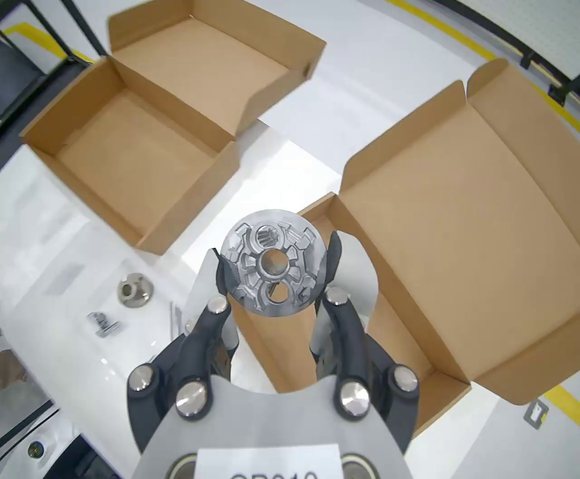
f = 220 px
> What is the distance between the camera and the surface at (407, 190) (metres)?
I'd estimate 0.280 m.
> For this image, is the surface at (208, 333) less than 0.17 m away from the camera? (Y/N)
Y
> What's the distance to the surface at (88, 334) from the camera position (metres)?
0.338 m from the camera.
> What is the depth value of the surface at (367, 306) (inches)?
It's roughly 3.6 in from the lens.
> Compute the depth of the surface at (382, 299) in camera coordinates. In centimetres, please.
Around 35.1 cm.
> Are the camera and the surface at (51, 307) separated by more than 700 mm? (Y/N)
N
